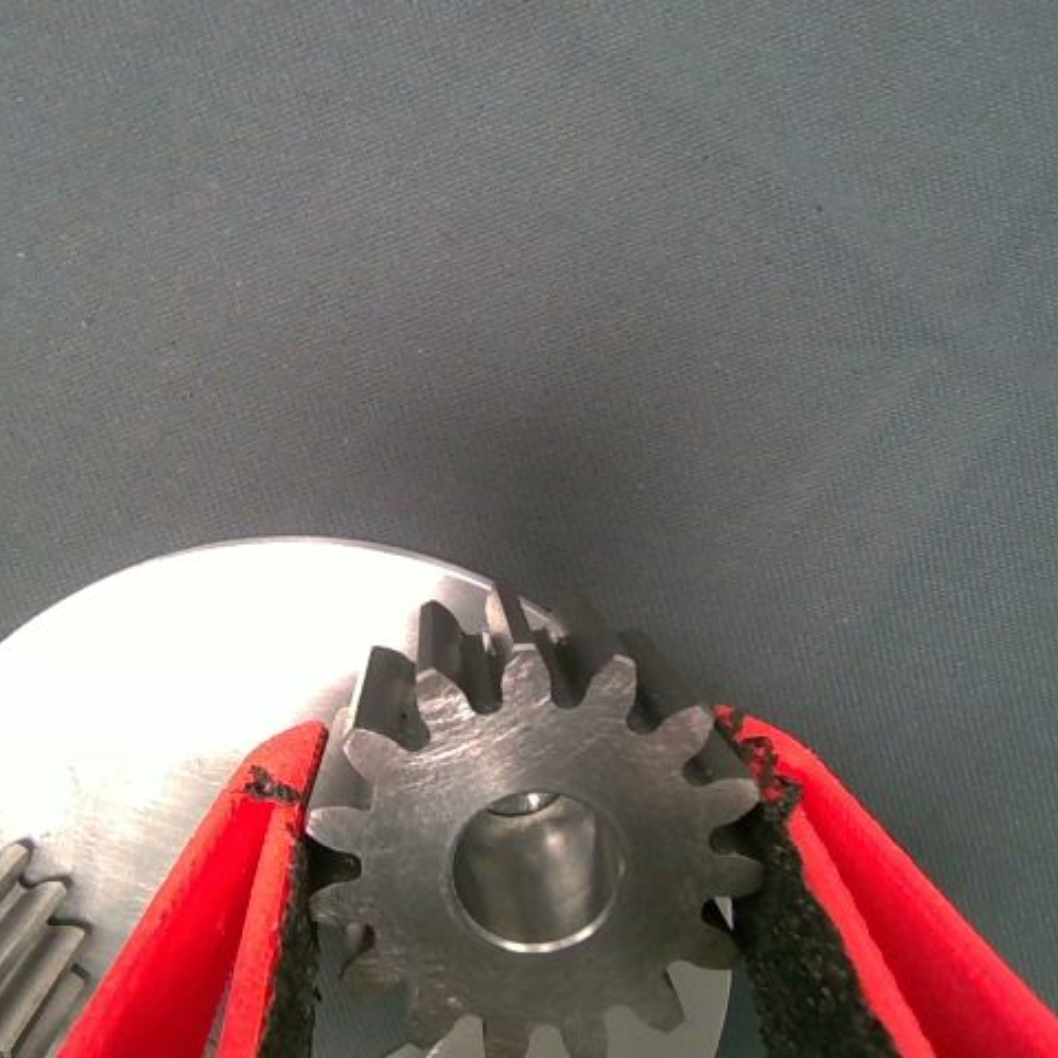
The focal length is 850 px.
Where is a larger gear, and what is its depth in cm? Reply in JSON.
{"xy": [497, 783], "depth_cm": 7.4}
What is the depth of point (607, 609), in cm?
13.0
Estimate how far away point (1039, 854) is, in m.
0.14
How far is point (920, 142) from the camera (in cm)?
12.1
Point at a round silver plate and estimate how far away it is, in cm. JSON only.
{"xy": [91, 739], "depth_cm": 12.2}
